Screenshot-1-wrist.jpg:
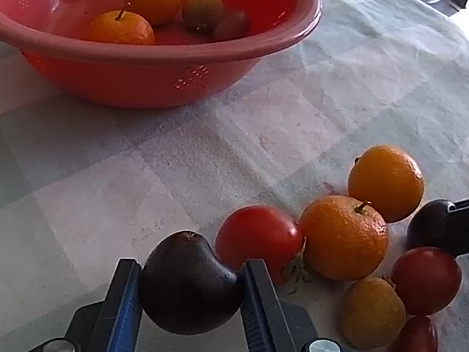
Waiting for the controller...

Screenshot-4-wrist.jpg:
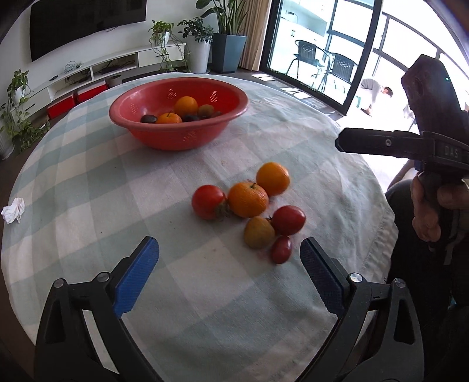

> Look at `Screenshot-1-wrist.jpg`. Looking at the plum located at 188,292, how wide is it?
approx. 2.9 centimetres
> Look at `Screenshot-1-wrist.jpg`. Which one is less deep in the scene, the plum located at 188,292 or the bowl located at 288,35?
the plum
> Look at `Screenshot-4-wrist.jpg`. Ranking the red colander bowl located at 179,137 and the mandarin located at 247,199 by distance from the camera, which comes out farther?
the red colander bowl
